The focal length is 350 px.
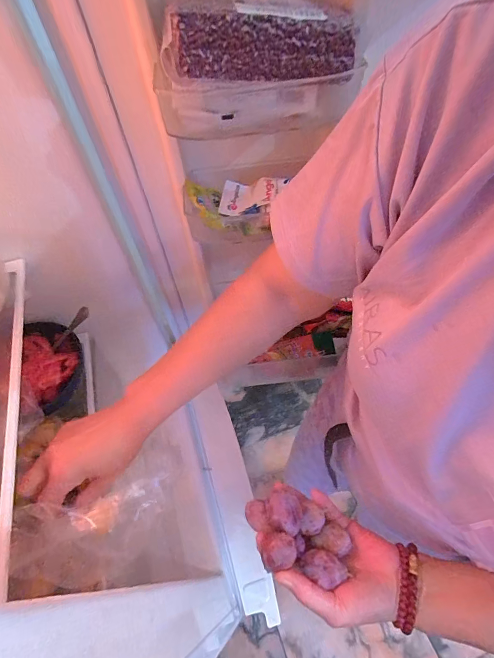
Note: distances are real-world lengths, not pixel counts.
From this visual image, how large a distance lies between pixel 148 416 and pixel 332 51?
0.366 m

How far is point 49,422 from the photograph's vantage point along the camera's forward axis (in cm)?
44.4

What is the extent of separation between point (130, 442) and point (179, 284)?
12.03 inches

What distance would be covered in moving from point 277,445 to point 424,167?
1.241 metres

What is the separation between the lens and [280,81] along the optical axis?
0.285 metres

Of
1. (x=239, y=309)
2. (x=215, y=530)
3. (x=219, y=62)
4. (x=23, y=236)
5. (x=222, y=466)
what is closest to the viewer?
(x=219, y=62)

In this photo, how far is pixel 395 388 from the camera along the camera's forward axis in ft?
0.840

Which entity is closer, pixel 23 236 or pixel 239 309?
pixel 239 309

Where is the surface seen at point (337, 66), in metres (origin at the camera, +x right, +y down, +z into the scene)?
(0.072, -0.209, 0.282)

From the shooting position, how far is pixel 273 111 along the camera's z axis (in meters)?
0.305

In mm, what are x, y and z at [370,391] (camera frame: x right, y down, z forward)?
(105, 54, 297)

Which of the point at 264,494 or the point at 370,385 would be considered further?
the point at 264,494

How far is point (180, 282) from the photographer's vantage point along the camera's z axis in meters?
0.594

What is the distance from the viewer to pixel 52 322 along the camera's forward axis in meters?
0.549

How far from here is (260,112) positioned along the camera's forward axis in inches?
11.94

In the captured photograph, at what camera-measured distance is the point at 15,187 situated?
1.333ft

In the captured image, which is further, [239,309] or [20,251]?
[20,251]

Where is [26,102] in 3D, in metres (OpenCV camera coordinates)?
(-0.225, -0.230, 0.358)

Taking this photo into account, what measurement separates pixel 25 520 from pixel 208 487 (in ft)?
1.277

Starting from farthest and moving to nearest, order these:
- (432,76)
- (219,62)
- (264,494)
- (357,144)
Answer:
(264,494) → (219,62) → (357,144) → (432,76)

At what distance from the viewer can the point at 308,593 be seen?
0.305 meters

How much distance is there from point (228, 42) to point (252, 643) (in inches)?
53.31

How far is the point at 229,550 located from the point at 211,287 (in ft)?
1.482
